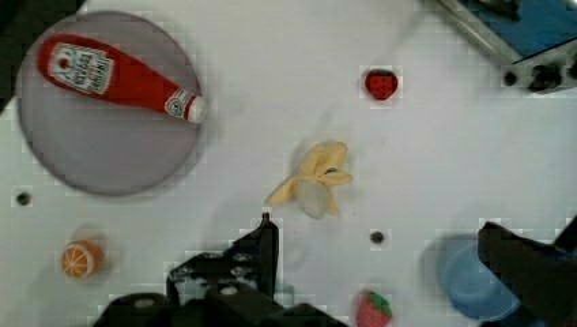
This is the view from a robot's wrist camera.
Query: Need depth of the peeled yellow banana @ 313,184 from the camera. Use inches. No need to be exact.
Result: 22
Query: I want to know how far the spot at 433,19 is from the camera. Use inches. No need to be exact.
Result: 23
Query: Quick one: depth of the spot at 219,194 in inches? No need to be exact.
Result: 22
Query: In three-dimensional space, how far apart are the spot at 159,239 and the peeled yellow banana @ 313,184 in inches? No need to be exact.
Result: 9
